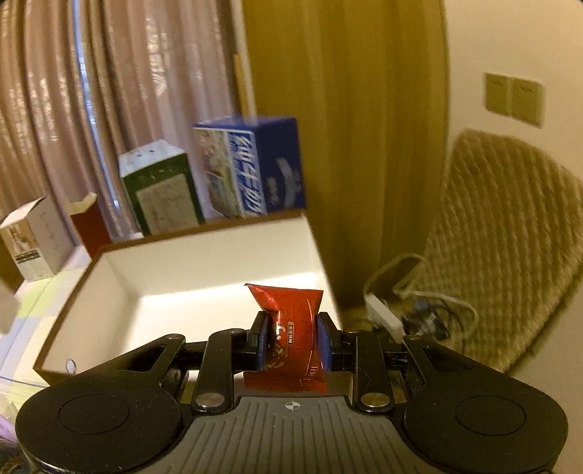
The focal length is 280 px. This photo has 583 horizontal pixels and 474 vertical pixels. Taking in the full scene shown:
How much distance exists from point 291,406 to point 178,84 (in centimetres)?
146.0

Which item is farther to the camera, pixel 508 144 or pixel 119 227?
pixel 119 227

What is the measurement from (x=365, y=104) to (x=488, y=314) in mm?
550

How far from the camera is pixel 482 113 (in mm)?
503

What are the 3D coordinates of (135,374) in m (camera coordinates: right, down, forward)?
(-0.041, 0.035, 0.059)

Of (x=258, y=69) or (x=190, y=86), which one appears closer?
(x=258, y=69)

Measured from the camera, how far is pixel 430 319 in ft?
2.225

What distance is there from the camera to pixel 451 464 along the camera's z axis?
32 millimetres

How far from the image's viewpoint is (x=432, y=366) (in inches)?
2.55

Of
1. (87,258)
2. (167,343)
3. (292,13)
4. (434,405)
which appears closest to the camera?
(434,405)

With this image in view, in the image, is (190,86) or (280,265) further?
(190,86)

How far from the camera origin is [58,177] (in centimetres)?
119.1

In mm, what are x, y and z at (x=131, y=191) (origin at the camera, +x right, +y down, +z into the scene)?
(-274, -81, 427)

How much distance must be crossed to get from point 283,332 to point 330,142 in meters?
0.575

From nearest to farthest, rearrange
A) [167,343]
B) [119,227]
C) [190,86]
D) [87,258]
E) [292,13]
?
[167,343], [292,13], [87,258], [190,86], [119,227]

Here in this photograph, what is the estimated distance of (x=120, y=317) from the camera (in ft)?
1.321

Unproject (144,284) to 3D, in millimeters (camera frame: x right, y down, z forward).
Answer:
(-253, 79, 433)

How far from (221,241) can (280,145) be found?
0.187m

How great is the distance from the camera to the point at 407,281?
0.816m

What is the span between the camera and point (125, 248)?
0.393 m

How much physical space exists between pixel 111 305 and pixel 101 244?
0.775 feet

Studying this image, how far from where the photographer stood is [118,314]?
402 millimetres

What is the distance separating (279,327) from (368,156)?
0.621 metres
